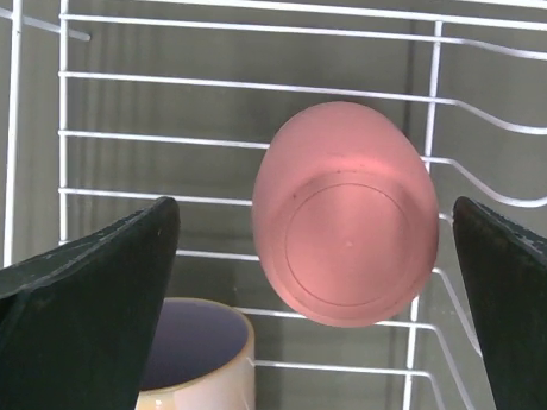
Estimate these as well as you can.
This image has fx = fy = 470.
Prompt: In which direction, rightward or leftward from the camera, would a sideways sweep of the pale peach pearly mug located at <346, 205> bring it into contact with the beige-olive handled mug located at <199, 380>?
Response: Leftward.

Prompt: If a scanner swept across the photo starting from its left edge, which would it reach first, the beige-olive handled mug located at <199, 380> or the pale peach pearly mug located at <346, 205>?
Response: The beige-olive handled mug.

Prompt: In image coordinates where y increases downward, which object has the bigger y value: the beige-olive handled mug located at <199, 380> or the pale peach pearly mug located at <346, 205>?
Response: The beige-olive handled mug.

